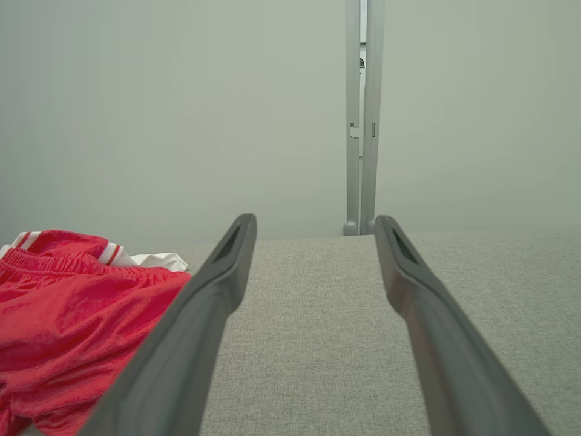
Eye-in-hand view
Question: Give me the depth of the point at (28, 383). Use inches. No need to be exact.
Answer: 8 inches

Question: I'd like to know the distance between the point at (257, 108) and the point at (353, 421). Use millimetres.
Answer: 630 millimetres

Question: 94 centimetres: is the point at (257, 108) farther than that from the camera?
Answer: no

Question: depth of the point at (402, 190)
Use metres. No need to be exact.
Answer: 0.77 metres

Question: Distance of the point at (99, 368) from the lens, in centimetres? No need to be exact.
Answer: 22 centimetres

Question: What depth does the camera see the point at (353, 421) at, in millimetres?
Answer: 215 millimetres

